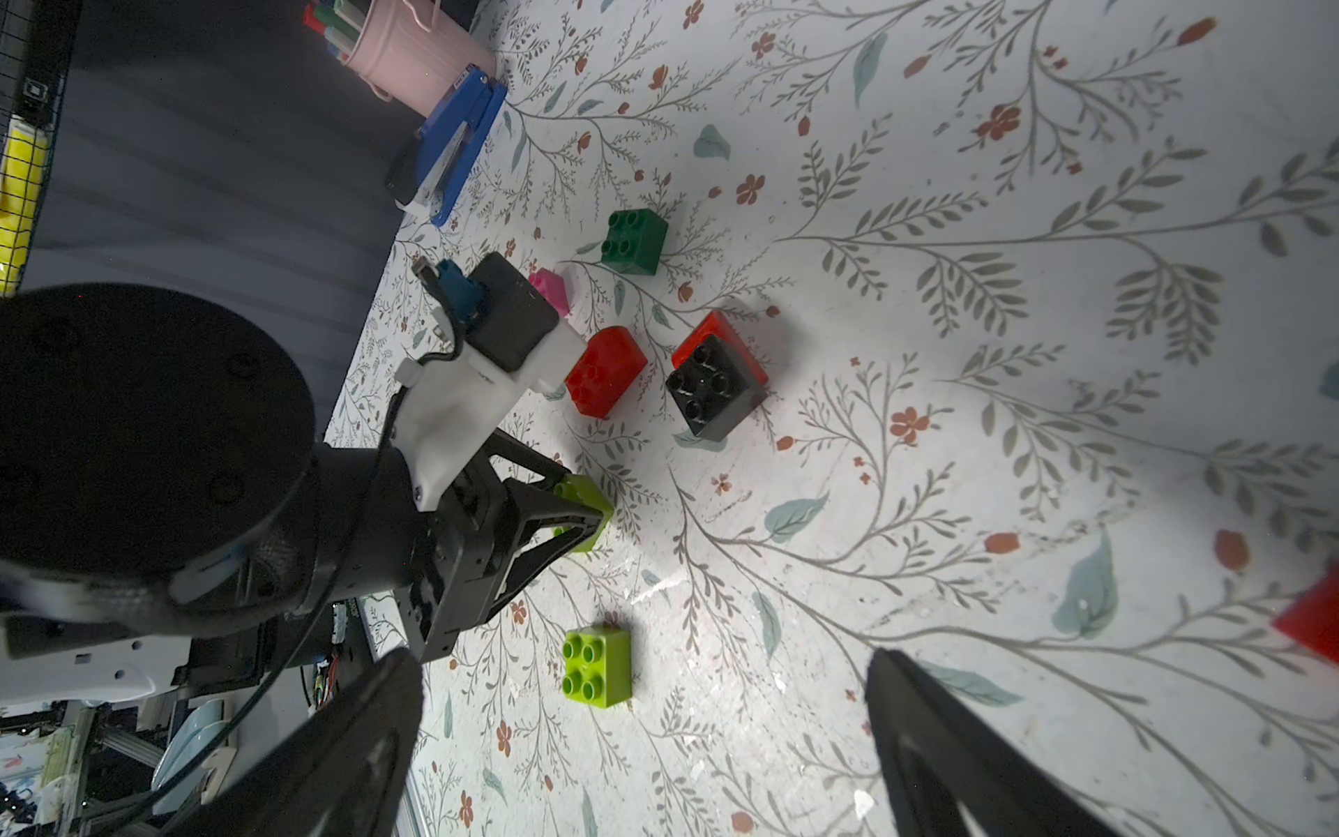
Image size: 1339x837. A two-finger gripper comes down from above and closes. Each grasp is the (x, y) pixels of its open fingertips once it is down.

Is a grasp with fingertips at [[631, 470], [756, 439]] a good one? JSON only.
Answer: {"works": false, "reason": "slips"}

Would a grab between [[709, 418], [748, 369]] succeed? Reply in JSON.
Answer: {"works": false, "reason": "finger_hits_object"}

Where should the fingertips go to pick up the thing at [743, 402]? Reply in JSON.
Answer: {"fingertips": [[688, 460], [780, 331]]}

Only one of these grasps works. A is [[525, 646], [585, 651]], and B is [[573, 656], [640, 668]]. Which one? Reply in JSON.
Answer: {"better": "B", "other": "finger_hits_object"}

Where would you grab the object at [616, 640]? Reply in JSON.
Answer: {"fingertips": [[600, 744], [624, 590]]}

